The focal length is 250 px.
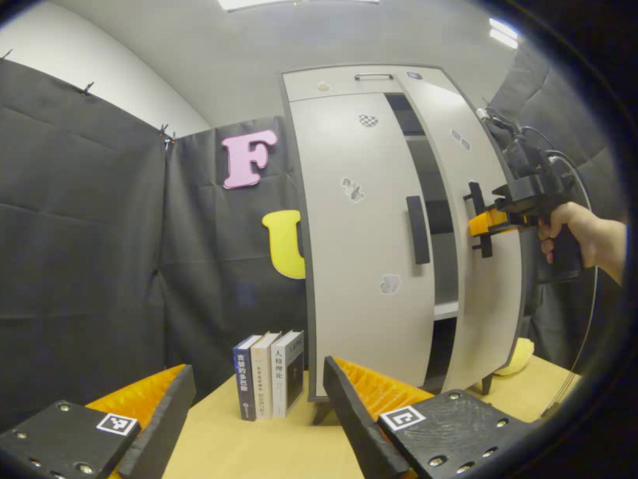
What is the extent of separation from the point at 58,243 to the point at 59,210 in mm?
133

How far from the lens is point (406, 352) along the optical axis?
0.486 m

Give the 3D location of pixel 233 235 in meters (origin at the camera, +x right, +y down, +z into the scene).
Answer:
(-0.394, -0.021, 1.102)

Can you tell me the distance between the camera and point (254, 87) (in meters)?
2.135

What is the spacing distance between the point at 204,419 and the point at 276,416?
0.216m

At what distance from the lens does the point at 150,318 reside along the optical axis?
34.04 inches

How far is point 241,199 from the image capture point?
1.135m

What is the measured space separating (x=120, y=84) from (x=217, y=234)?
156.5 cm

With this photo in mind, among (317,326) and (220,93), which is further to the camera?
(220,93)

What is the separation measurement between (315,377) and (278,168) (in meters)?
1.040

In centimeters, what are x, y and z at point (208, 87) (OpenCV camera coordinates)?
(-101.7, -185.1, 198.2)

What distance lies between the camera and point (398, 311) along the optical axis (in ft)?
1.635

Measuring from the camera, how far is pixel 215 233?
1.096m

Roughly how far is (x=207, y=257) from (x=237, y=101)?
2.296m

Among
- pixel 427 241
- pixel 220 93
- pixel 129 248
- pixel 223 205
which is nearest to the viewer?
pixel 427 241

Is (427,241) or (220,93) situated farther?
(220,93)

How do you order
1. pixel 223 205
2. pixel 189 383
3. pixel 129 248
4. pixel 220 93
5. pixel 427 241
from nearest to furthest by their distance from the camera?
pixel 189 383 → pixel 427 241 → pixel 129 248 → pixel 223 205 → pixel 220 93

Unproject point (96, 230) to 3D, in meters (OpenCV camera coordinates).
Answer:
(-0.809, -0.046, 0.651)

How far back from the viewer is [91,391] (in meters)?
0.442

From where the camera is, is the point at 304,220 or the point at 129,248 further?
the point at 129,248

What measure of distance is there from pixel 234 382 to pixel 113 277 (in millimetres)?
683

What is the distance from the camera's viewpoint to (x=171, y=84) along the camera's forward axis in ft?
5.753

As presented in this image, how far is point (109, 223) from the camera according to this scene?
72.4 cm
